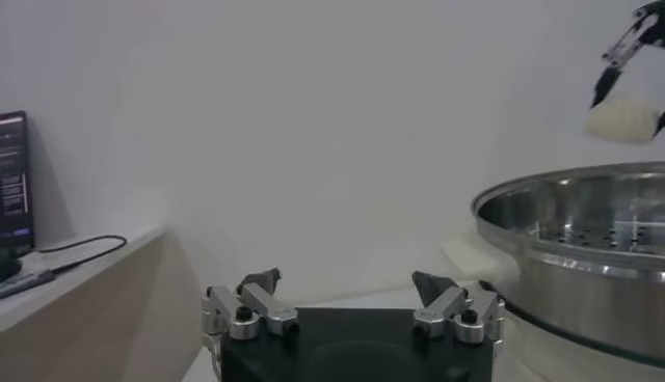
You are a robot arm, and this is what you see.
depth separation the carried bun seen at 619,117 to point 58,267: 9 centimetres
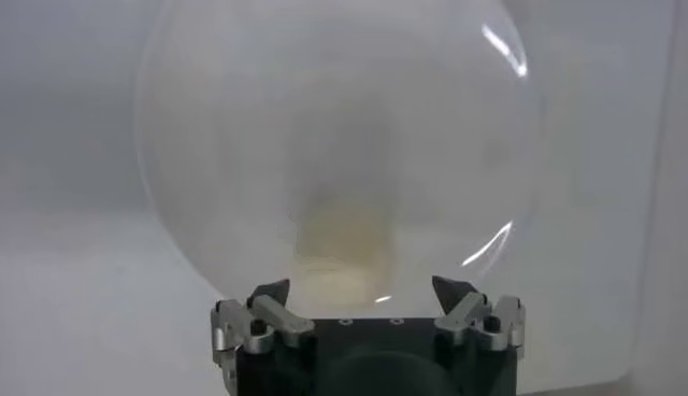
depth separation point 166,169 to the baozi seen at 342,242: 4 centimetres
